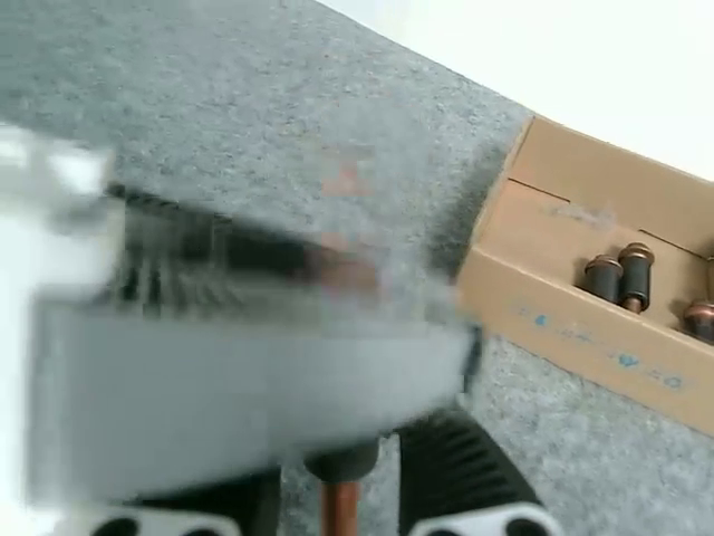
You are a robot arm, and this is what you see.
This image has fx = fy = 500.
Guess how far the surface at [533, 180] is from the lens.
0.361 m
Compute the depth of the surface at [389, 131] in camera coordinates.
0.398 m
Identify the one closer to the camera: the surface at [144, 183] or the surface at [679, 503].
the surface at [679, 503]
does the surface at [257, 88] sit closer to the lens than the surface at [445, 288] does
no
What depth does the camera see the surface at [194, 51] at?
0.430 m
Give an estimate of the distance between the surface at [257, 88] and the surface at [144, 183].
0.145 m
